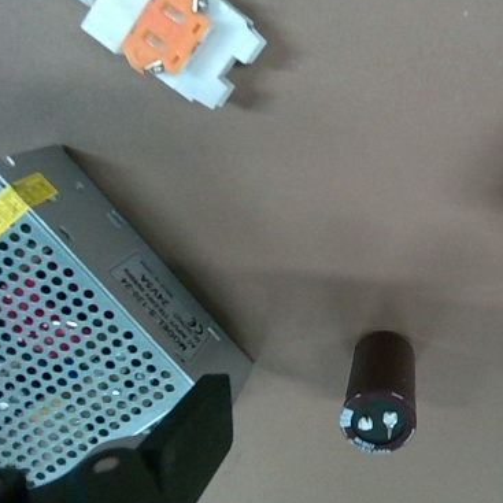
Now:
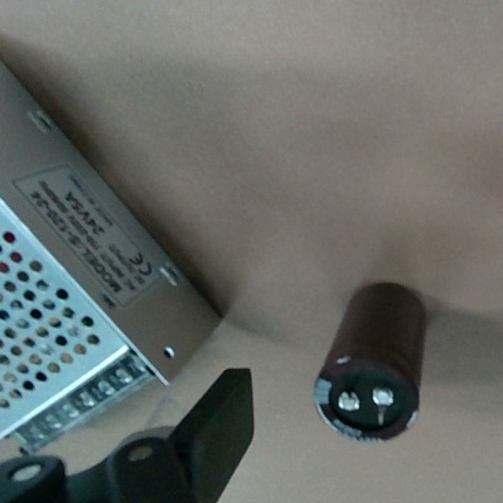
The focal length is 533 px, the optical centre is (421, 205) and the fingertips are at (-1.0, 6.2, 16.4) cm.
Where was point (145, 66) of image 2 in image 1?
[200, 178]
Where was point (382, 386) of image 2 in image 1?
[390, 411]
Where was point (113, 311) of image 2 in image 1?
[184, 366]
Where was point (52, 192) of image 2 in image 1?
[133, 276]
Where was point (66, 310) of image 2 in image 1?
[149, 367]
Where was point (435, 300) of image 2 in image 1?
[419, 342]
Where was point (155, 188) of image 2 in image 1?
[203, 266]
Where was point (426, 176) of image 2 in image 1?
[410, 253]
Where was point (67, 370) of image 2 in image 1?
[146, 412]
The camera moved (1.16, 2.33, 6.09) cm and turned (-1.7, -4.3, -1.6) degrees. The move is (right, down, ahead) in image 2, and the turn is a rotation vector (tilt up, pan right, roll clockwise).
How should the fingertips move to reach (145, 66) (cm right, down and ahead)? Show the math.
In image 1: (200, 178)
Lens distortion: small
With the camera's turn undone = (200, 178) rotated by (1.7, 4.3, 1.6) degrees = (246, 158)
Parallax in x = 246 - 145 = 101 px
Pixels from centre = 246 - 421 = -175 px
Depth = (focal length * move right - pixels from centre * move ahead) / parallax = (533 * 1.16 - (-175) * 6.09) / 101 = (618.28 - (-1065.75)) / 101 = 1684.03 / 101 = 16.7 cm
Right of the camera = (x - centre x) * depth / focal length = (145 - 421) * 16.7 / 533 = -8.6 cm
Down from the camera = (y - centre y) * depth / focal length = (66 - 205) * 16.7 / 533 = -4.4 cm
Offset = (right, down, depth) - fingertips = (-8.6, -4.4, 16.7) - (-1.0, 6.2, 16.4) = (-7.6, -10.6, 0.3) cm
Between the fingers? no
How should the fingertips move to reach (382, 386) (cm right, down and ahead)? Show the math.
In image 1: (390, 411)
Lens distortion: small
With the camera's turn undone = (390, 411) rotated by (1.7, 4.3, 1.6) degrees = (425, 392)
Parallax in x = 425 - 382 = 43 px
Pixels from centre = 425 - 421 = 4 px
Depth = (focal length * move right - pixels from centre * move ahead) / parallax = (533 * 1.16 - 4 * 6.09) / 43 = (618.28 - 24.36) / 43 = 593.92 / 43 = 13.8 cm
Right of the camera = (x - centre x) * depth / focal length = (382 - 421) * 13.8 / 533 = -1.0 cm
Down from the camera = (y - centre y) * depth / focal length = (386 - 205) * 13.8 / 533 = 4.7 cm
Offset = (right, down, depth) - fingertips = (-1.0, 4.7, 13.8) - (-1.0, 6.2, 16.4) = (0.0, -1.5, -2.6) cm
Between the fingers? maybe
